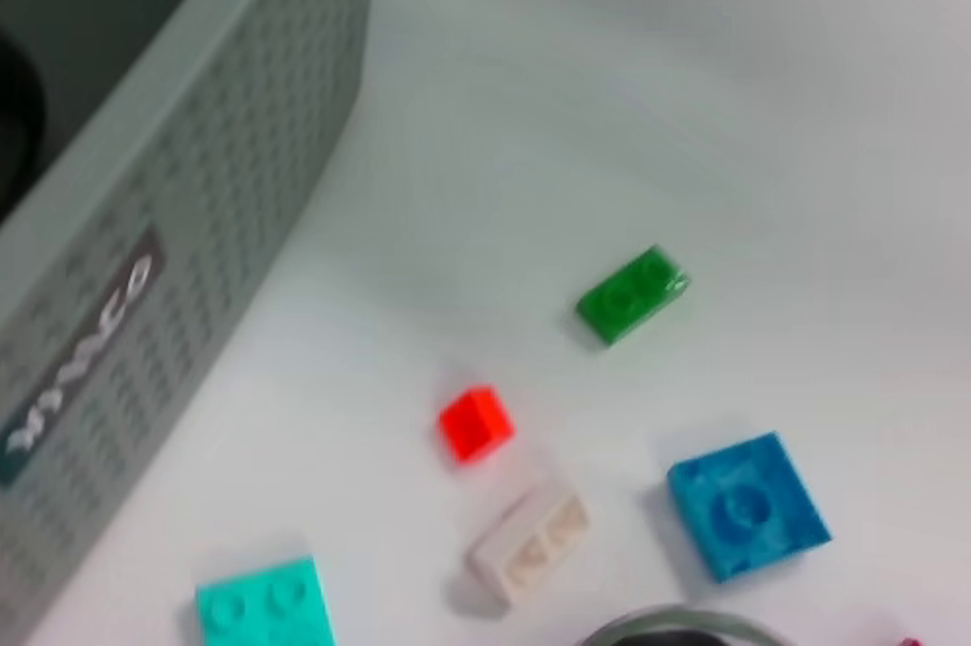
Using top-left origin pixel coordinates, which of the green block @ (652, 281) or the small red block @ (475, 423) has the maximum vertical coordinate?
The small red block.
Suppose someone rolled the small red block @ (475, 423) directly at the green block @ (652, 281). Would it head toward the left or right of the photo?
Right.
Does the green block @ (652, 281) appear somewhere other than right of the photo's centre?
No.
